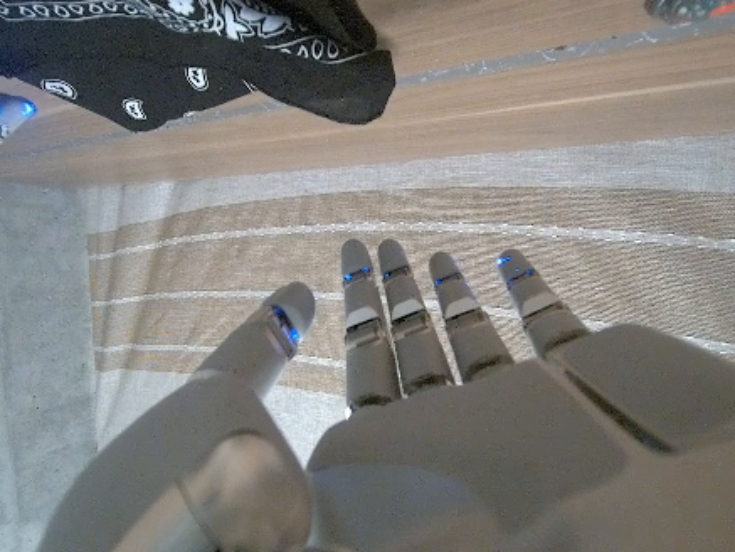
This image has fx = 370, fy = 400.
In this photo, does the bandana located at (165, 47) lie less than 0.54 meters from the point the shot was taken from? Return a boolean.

True

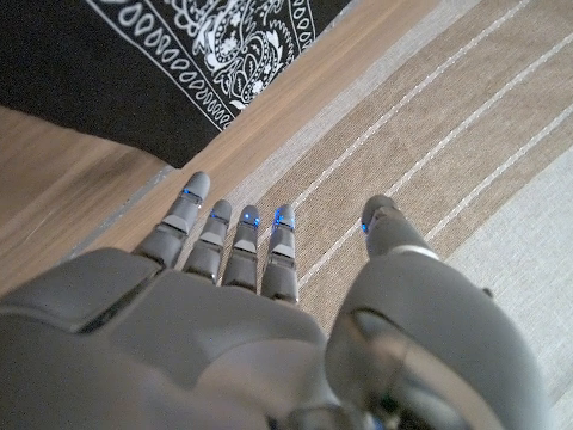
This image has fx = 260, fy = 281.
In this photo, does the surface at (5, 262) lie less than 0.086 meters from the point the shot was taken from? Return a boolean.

False

